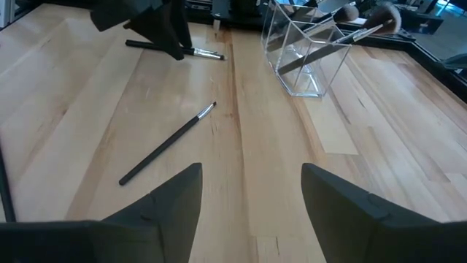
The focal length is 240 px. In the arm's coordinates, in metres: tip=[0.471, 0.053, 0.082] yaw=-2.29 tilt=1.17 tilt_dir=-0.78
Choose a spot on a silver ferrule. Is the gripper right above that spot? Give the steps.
Silver ferrule: pixel (205, 112)
Where the gripper would land: (227, 249)
Gap right in the image ≈ -0.028 m
Gap up in the image ≈ 0.147 m
Image right, in the arm's axes = (cos(yaw), sin(yaw)) = (cos(-2.29), sin(-2.29)) = (-0.659, -0.752)
Image up, in the arm's axes = (-sin(yaw), cos(yaw)) = (0.752, -0.659)
Move = gap right · image right + gap up · image up = -0.028 · (-0.659, -0.752) + 0.147 · (0.752, -0.659) = (0.129, -0.076) m
Goal = tip + move = (0.471, 0.053) + (0.129, -0.076) = (0.600, -0.023) m
Distance to move = √(0.129² + (-0.076)²) = 0.150 m
Lined up (within 0.02 m)? 0.150 ≥ 0.02, so no
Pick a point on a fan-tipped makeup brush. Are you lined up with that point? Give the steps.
Fan-tipped makeup brush: pixel (381, 24)
Where the gripper would land: (227, 249)
Gap right in the image ≈ 0.151 m
Gap up in the image ≈ 0.197 m
Image right, in the arm's axes = (cos(yaw), sin(yaw)) = (cos(-2.29), sin(-2.29)) = (-0.659, -0.752)
Image up, in the arm's axes = (-sin(yaw), cos(yaw)) = (0.752, -0.659)
Move = gap right · image right + gap up · image up = 0.151 · (-0.659, -0.752) + 0.197 · (0.752, -0.659) = (0.049, -0.243) m
Goal = tip + move = (0.471, 0.053) + (0.049, -0.243) = (0.520, -0.190) m
Distance to move = √(0.049² + (-0.243)²) = 0.248 m
Lined up (within 0.02 m)? 0.248 ≥ 0.02, so no
